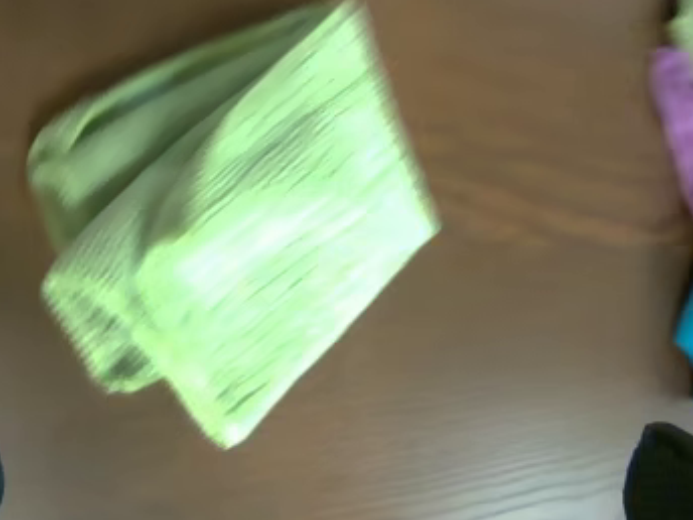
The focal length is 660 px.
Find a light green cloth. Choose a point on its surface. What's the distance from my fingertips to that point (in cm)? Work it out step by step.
Where the fingertips would meet: at (300, 455), depth ≈ 9.5 cm
Light green cloth: at (224, 178), depth ≈ 22.4 cm
Forward = object depth - fingertip depth = 22.4 - 9.5 = 12.9 cm
Right of the fingertips ≈ -2.7 cm
Down from the fingertips ≈ -4.9 cm
Distance = √(forward² + right² + down²) = √(12.9² + (-2.7)² + (-4.9)²) = 14.1 cm
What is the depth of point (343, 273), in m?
0.270
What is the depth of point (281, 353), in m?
0.253
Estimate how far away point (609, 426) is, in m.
0.454
